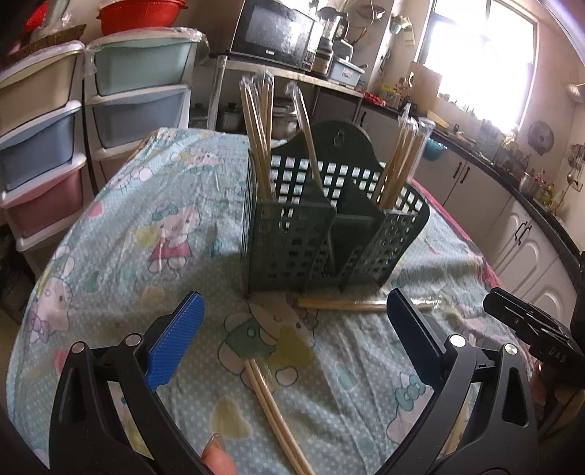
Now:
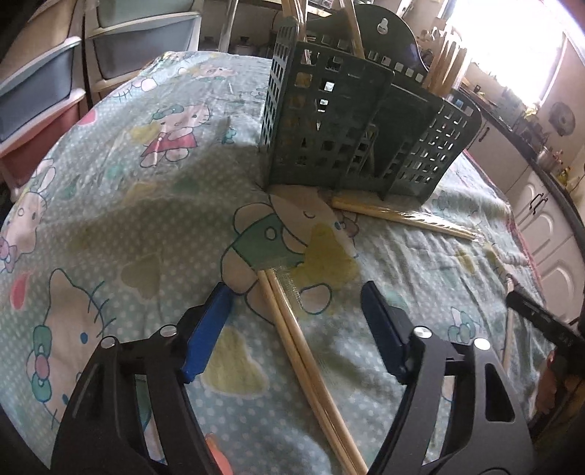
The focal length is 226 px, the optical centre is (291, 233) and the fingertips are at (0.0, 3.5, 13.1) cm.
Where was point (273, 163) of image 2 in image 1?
[250, 278]
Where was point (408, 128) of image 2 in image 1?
[357, 239]
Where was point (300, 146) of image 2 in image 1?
[270, 261]
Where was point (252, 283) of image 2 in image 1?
[243, 367]
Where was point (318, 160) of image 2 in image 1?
[284, 271]
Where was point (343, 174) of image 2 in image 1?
[306, 280]
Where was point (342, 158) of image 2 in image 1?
[303, 269]
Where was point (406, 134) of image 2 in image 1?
[356, 243]
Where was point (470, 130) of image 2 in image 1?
[420, 222]
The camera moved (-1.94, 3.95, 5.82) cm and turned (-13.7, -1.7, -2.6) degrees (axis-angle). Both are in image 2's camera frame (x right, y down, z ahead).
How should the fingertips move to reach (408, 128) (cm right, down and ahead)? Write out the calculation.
In image 1: (357, 239)
Lens distortion: too large to triangulate
Depth by eye ≈ 13.8 cm
Right of the camera ≈ 8.6 cm
Down from the camera ≈ -7.7 cm
From the fingertips = (right, down, depth) − fingertips = (8.6, -7.7, 13.8) − (0.0, 3.5, 13.1) = (8.6, -11.2, 0.7) cm
Between the fingers? no
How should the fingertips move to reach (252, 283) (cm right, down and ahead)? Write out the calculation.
In image 1: (243, 367)
Lens distortion: too large to triangulate
Depth by eye ≈ 11.8 cm
Right of the camera = (x − centre x) × depth ÷ focal length = (252 − 291) × 11.8 ÷ 226 = -2.0 cm
Down from the camera = (y − centre y) × depth ÷ focal length = (283 − 233) × 11.8 ÷ 226 = 2.6 cm
From the fingertips = (right, down, depth) − fingertips = (-2.0, 2.6, 11.8) − (0.0, 3.5, 13.1) = (-2.0, -0.9, -1.3) cm
Between the fingers? maybe
